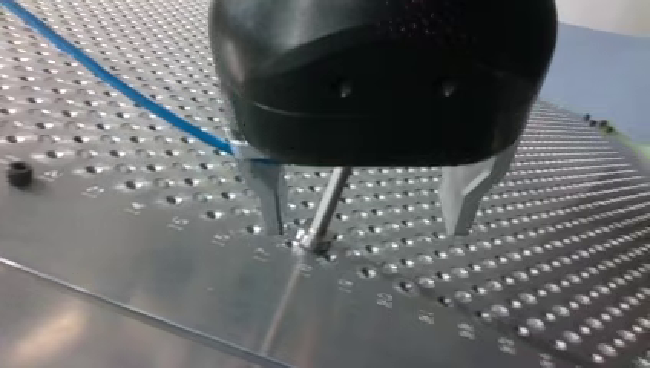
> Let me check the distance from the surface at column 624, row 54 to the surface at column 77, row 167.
121.4 cm
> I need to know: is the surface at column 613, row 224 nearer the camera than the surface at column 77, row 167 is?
no
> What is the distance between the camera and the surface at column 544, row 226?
34.5 cm
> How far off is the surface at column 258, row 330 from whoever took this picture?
17.3 cm
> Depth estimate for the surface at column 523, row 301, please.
25.0 cm
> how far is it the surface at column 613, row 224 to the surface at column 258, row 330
35.3 cm
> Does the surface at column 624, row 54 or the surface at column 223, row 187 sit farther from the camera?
the surface at column 624, row 54
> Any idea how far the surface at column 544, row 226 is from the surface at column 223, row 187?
23.8 cm
